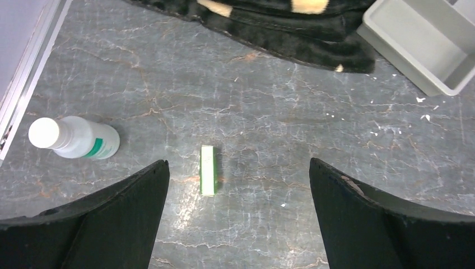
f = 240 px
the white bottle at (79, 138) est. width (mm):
44
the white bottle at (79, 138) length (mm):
97
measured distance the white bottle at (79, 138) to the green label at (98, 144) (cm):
2.7
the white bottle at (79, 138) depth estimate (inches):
9.8
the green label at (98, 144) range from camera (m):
0.274
